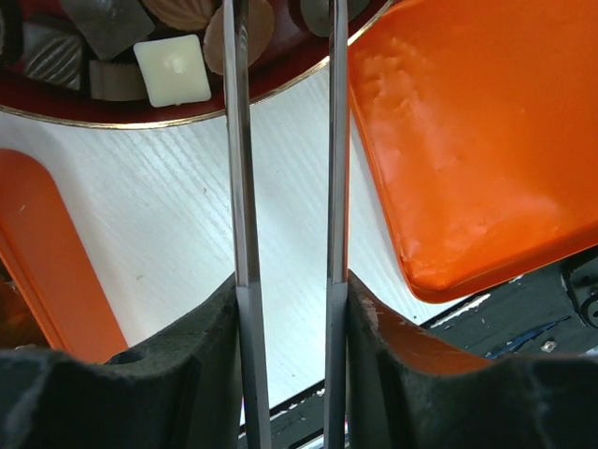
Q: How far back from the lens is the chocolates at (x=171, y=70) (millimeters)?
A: Somewhere near 174 mm.
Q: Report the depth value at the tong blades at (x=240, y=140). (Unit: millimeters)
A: About 106 mm.
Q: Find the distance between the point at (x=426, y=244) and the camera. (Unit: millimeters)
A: About 256 mm.
